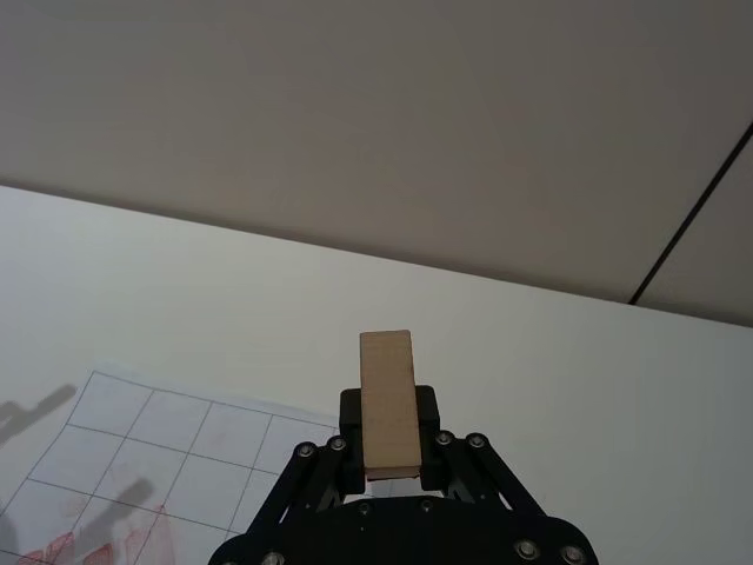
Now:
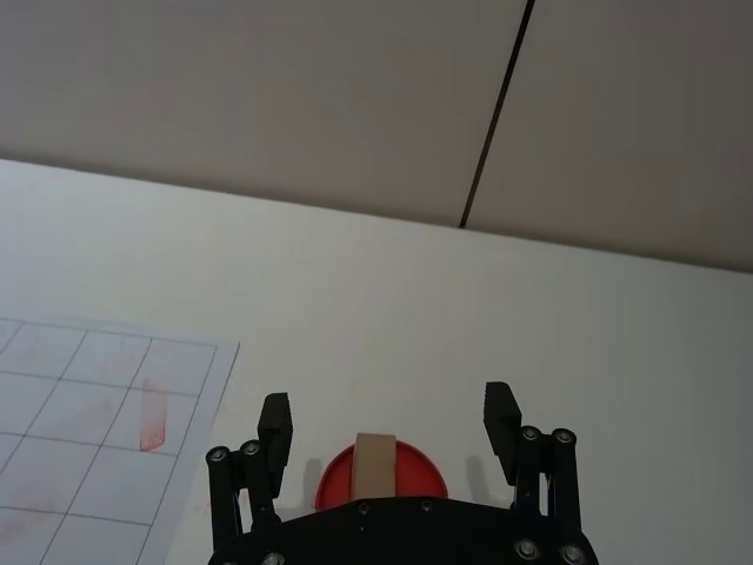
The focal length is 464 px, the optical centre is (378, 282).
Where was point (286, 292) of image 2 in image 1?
[447, 375]
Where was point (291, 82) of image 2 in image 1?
[460, 156]
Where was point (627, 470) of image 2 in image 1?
out of view
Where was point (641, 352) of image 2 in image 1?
out of view
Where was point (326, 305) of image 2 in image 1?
[490, 392]
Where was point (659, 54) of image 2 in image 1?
out of view
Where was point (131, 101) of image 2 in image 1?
[292, 168]
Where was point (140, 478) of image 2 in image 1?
out of view
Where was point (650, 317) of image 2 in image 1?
out of view
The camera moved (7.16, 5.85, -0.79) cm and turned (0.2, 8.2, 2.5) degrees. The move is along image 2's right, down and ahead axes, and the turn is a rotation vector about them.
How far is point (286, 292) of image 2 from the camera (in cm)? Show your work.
Same point in image 1: (447, 375)
Lens distortion: small
Corrected for the turn = (447, 375) rotated by (-0.2, -8.2, -2.5) degrees = (384, 374)
Disparity in x = 384 - 286 = 98 px
Pixels from centre = 384 - 378 = 6 px
Depth = (focal length * move right - pixels from centre * move ahead) / disparity = (464 * 7.16 - 6 * (-0.79)) / 98 = (3322.24 - (-4.74)) / 98 = 3326.98 / 98 = 33.9 cm
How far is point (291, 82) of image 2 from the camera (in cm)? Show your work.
Same point in image 1: (460, 156)
Lens distortion: small
Corrected for the turn = (460, 156) rotated by (-0.2, -8.2, -2.5) degrees = (387, 158)
Disparity in x = 387 - 291 = 96 px
Pixels from centre = 387 - 378 = 9 px
Depth = (focal length * move right - pixels from centre * move ahead) / disparity = (464 * 7.16 - 9 * (-0.79)) / 96 = (3322.24 - (-7.11)) / 96 = 3329.35 / 96 = 34.7 cm
